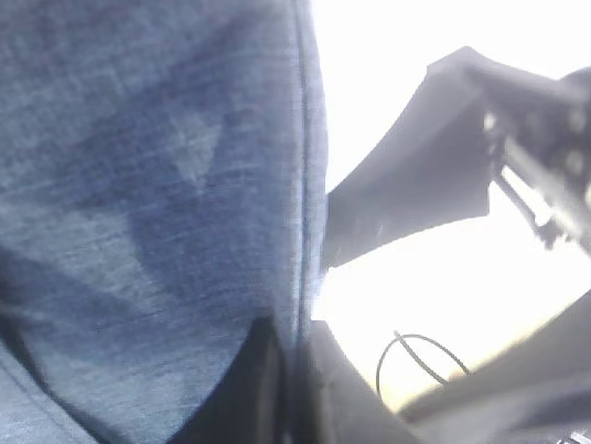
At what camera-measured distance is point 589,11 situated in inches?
20.79

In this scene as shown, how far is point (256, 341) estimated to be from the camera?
0.10 m

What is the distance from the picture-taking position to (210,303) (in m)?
0.12

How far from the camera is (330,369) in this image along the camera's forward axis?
0.09 meters

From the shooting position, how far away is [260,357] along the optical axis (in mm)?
97

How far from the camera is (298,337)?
4.20 inches

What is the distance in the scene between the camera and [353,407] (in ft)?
0.27

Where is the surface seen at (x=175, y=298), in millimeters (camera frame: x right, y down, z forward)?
(-26, 17, 117)

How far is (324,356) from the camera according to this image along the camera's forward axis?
0.10 meters

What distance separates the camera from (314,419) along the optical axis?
0.273 feet
